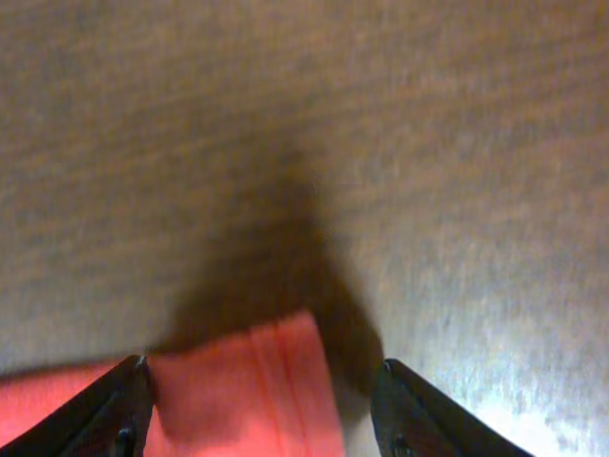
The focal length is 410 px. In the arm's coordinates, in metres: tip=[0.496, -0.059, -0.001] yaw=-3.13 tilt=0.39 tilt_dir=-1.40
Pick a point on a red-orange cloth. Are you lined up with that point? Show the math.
Red-orange cloth: at (246, 405)
Going straight down, the gripper lands at: (262, 369)
Error right in the image ≈ -0.003 m
Error up in the image ≈ -0.009 m
Image right, in the arm's axes = (cos(yaw), sin(yaw)) = (cos(-3.13), sin(-3.13)) = (-1.000, -0.012)
Image up, in the arm's axes = (-sin(yaw), cos(yaw)) = (0.012, -1.000)
Move = error right × image right + error up × image up = -0.003 × (-1.000, -0.012) + (-0.009) × (0.012, -1.000) = (0.003, 0.009) m
New position = tip + move = (0.496, -0.059) + (0.003, 0.009) = (0.499, -0.050) m
Distance to move = √(0.003² + 0.009²) = 0.009 m
Lined up (within 0.02 m)? 0.009 < 0.02, so yes
